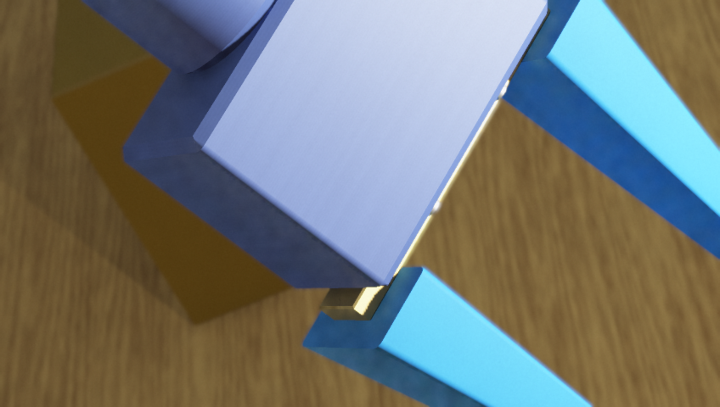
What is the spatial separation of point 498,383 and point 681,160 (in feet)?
0.257

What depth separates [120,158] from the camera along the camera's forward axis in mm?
2914

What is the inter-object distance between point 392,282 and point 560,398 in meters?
0.053

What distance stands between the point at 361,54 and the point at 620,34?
7.6 cm

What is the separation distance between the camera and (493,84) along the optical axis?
0.614m

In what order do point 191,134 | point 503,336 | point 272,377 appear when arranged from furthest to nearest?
1. point 272,377
2. point 503,336
3. point 191,134

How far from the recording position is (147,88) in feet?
9.387

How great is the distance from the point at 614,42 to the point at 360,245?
0.090 m

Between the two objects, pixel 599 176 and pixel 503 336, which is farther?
pixel 599 176

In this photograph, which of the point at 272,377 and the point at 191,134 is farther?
the point at 272,377

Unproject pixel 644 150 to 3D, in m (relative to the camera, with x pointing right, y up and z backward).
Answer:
(0.072, 0.013, -0.644)

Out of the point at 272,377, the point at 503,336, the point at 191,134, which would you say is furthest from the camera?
the point at 272,377

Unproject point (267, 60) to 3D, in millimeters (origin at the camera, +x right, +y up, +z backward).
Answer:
(-21, 33, -586)

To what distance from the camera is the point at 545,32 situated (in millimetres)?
634

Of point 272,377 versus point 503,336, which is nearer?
point 503,336

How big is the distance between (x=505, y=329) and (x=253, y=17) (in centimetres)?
224.1

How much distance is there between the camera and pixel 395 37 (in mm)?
602

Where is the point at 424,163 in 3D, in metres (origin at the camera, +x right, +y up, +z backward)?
(0.015, 0.010, -0.605)

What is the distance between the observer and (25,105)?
143.87 inches

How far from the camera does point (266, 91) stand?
1.923 feet

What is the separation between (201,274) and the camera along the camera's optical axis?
3.017 metres

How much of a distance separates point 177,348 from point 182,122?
8.108ft

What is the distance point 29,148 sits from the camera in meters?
3.556
